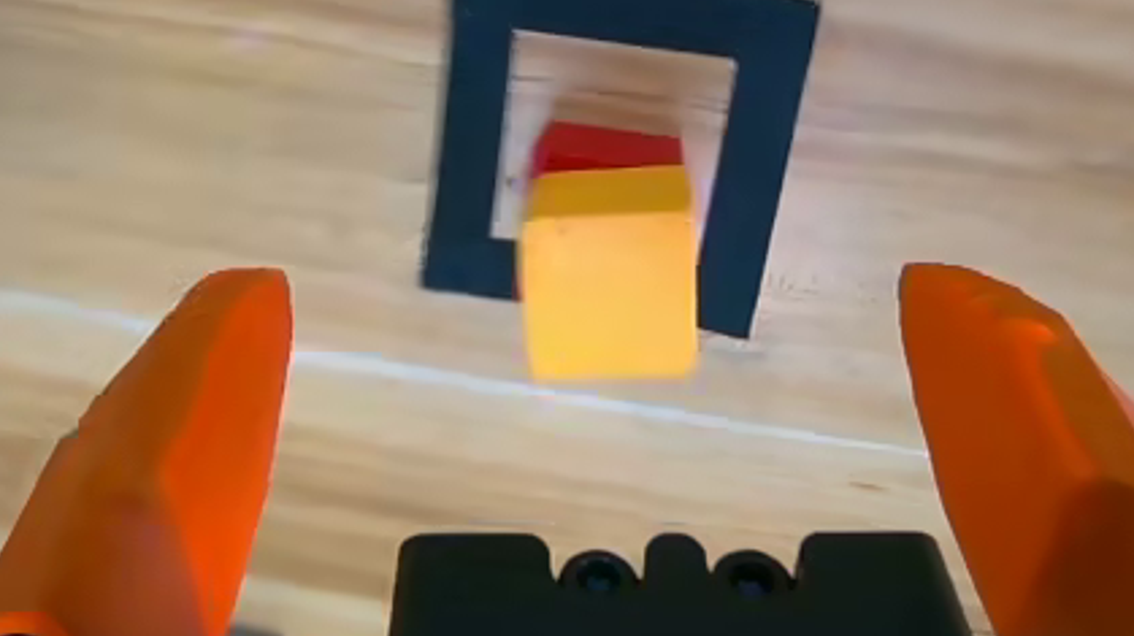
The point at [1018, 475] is 19.6cm above the work surface.
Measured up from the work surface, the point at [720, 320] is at 0.0cm.
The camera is 30.1cm above the work surface.
